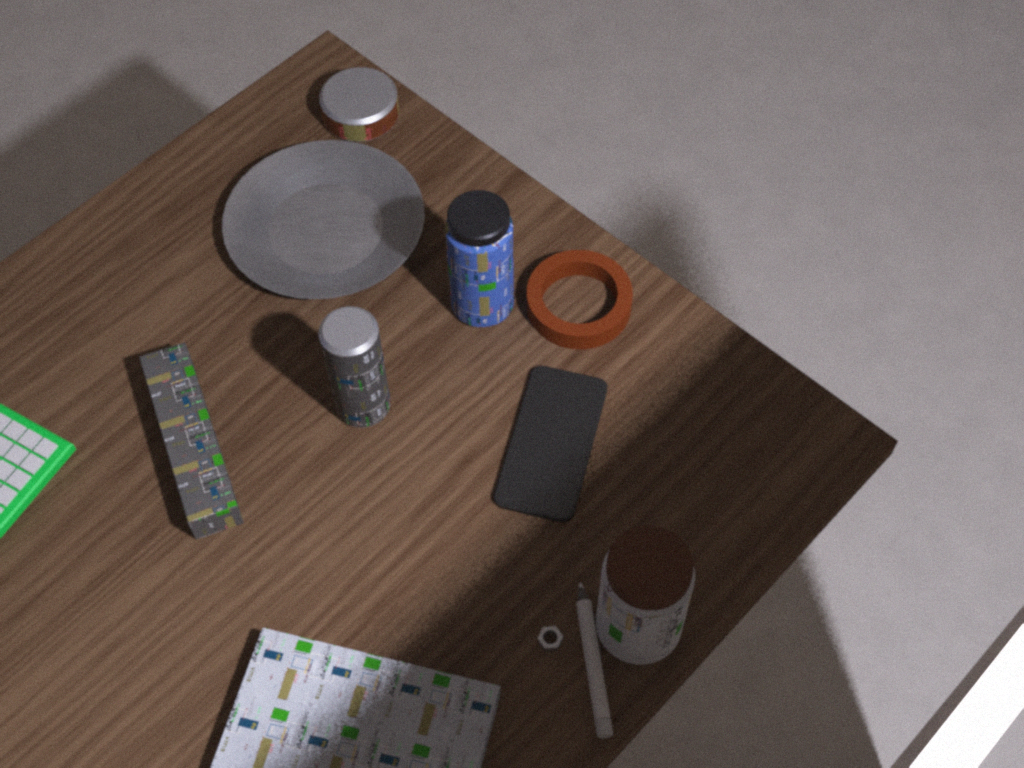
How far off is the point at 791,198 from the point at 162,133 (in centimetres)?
116.2

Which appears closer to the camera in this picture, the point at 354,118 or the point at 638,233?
the point at 354,118

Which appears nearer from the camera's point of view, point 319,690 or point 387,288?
point 319,690

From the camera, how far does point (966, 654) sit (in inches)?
77.51

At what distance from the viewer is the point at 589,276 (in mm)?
1382

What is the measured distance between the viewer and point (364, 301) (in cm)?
136.9

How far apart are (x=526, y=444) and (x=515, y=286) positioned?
189 millimetres

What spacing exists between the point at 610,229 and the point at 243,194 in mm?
1069

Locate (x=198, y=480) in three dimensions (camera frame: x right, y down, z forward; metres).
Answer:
(-0.284, 0.088, 1.224)

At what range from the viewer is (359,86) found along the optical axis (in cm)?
147.7

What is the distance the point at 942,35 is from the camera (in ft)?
8.612

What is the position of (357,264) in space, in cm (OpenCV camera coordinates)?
(-15.9, -12.3, 138.9)

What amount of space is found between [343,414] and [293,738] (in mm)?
311

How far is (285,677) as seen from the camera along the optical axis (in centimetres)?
114.0

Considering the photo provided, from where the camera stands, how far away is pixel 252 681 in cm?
113.9

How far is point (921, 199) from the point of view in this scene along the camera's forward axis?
2.412 metres

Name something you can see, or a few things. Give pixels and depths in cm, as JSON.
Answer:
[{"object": "phone", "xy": [551, 444], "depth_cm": 127.2}]

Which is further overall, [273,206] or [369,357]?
[273,206]
